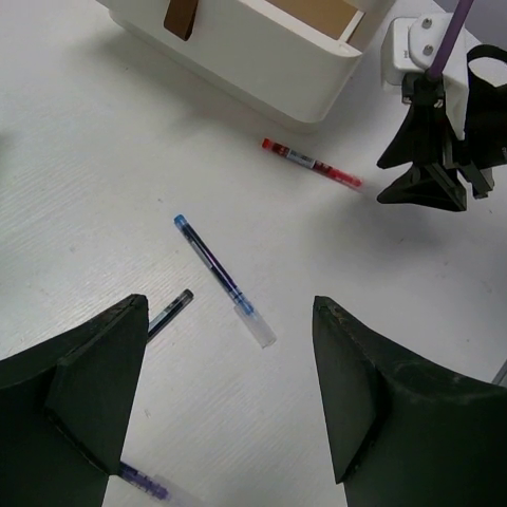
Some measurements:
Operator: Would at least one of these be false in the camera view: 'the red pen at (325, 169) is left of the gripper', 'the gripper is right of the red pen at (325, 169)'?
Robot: yes
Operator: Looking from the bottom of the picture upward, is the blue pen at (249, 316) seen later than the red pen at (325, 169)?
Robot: no
